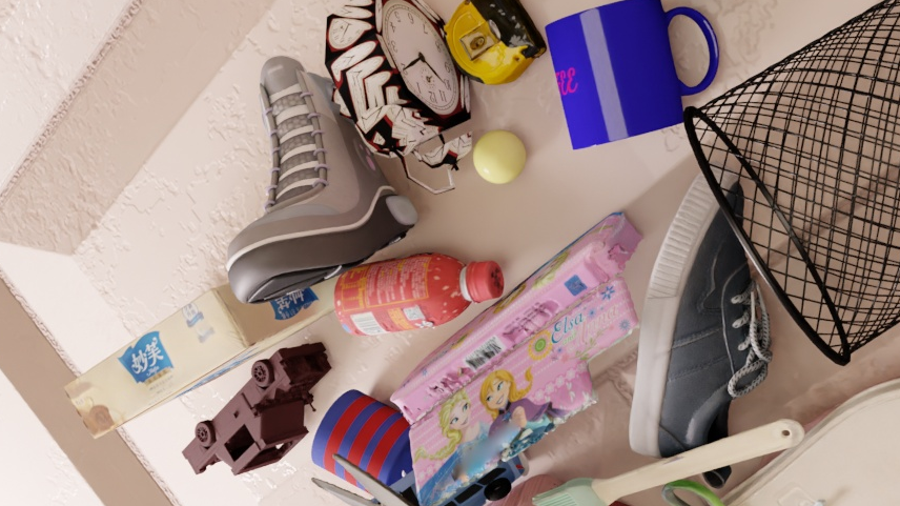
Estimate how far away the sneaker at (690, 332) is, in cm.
67.9
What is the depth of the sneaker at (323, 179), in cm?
67.7
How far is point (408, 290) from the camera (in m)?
0.749
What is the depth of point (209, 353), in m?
0.795
